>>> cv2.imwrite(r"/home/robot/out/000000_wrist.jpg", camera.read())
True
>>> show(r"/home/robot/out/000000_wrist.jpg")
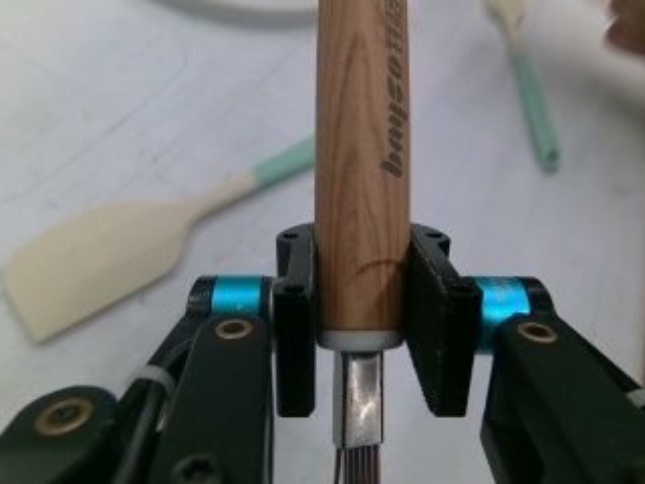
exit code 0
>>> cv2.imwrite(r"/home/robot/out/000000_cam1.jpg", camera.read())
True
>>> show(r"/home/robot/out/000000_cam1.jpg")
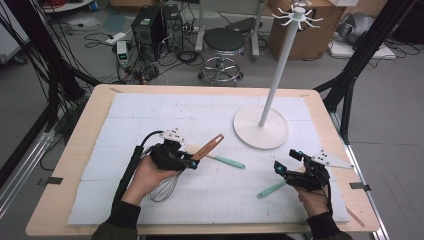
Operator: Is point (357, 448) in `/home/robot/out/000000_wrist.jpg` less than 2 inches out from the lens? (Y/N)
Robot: N
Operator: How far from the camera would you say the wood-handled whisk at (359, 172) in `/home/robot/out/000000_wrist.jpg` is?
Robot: 3.1 inches
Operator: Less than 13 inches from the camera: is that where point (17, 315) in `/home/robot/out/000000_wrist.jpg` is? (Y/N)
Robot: Y
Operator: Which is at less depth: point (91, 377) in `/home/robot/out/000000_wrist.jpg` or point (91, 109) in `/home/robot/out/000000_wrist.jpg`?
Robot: Point (91, 377) in `/home/robot/out/000000_wrist.jpg`
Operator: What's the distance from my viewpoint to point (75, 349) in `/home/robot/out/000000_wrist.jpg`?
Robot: 6.0 inches
